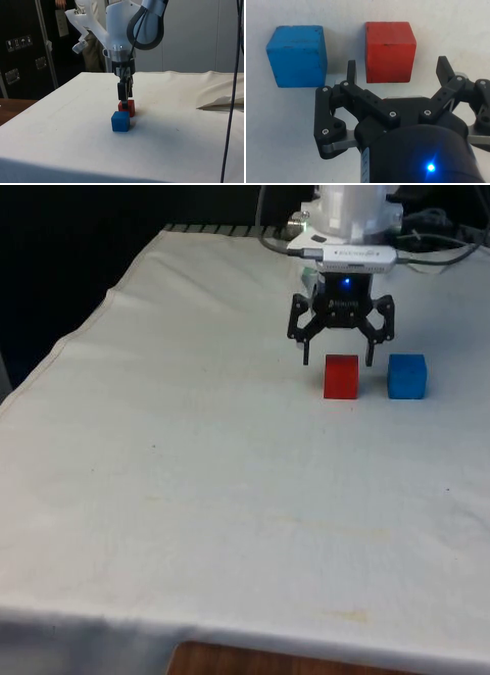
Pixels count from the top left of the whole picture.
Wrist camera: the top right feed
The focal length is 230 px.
The width across the red cube at pixel x=390, y=51 works out to 1.9 inches.
The picture puts the red cube at pixel x=390, y=51 at a depth of 9.0 inches.
